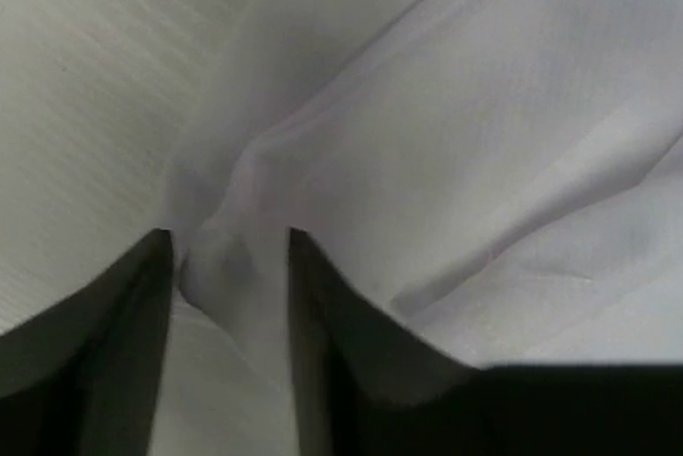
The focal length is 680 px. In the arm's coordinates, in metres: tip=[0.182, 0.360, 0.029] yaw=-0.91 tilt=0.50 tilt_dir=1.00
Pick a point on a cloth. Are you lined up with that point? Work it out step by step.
Cloth: pixel (518, 67)
Spot straight below the gripper: (243, 216)
Error right in the picture ≈ 0.058 m
Error up in the picture ≈ 0.040 m
Picture right, in the arm's axes = (cos(yaw), sin(yaw)) = (cos(-0.91), sin(-0.91)) = (0.614, -0.790)
Picture up, in the arm's axes = (-sin(yaw), cos(yaw)) = (0.790, 0.614)
Move = error right * picture right + error up * picture up = 0.058 * (0.614, -0.790) + 0.040 * (0.790, 0.614) = (0.067, -0.021) m
Goal = tip + move = (0.182, 0.360) + (0.067, -0.021) = (0.249, 0.339) m
Length of the move = sqrt(0.067^2 + (-0.021)^2) = 0.070 m
Lined up (within 0.02 m)? 0.070 >= 0.02, so no
